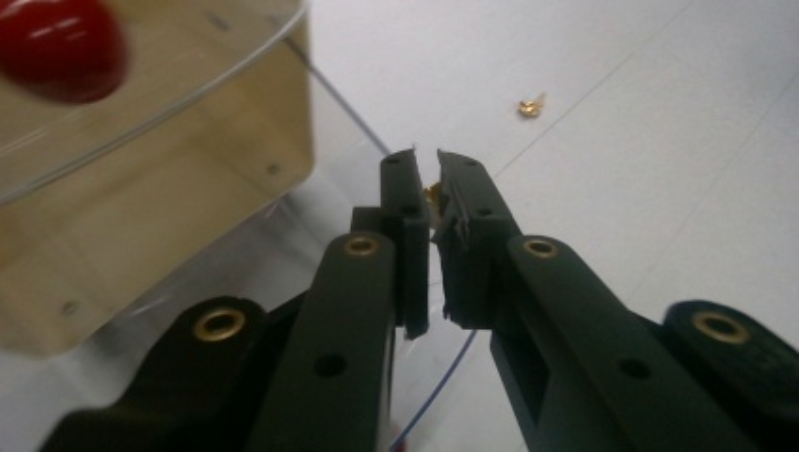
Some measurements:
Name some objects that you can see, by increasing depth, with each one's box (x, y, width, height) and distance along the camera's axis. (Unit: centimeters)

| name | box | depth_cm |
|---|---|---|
| clear plastic container | [0, 0, 313, 354] | 19.5 |
| clear plastic container | [0, 21, 386, 431] | 21.7 |

